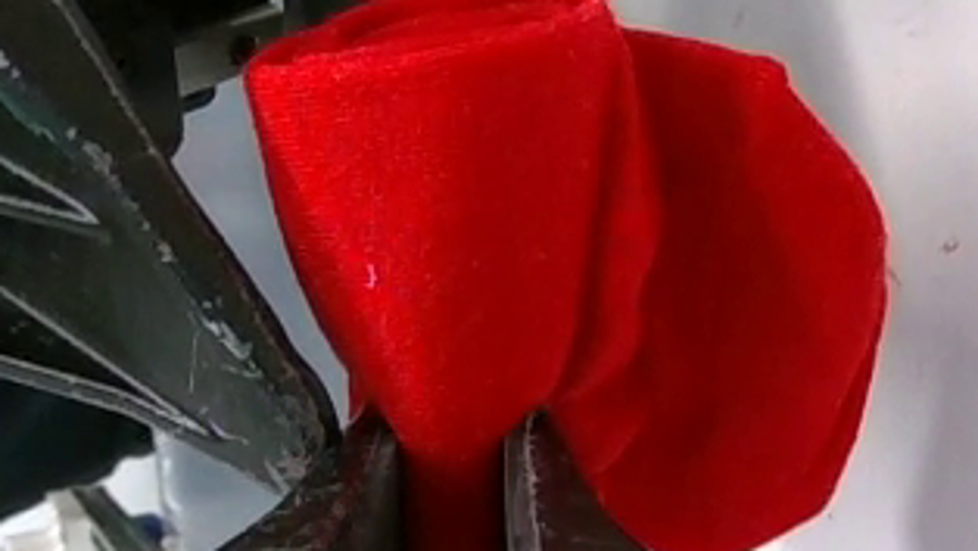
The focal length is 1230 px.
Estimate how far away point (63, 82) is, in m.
0.131
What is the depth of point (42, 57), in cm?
13.0
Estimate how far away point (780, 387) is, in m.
0.143
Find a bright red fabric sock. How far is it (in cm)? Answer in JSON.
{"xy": [587, 222], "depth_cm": 12.8}
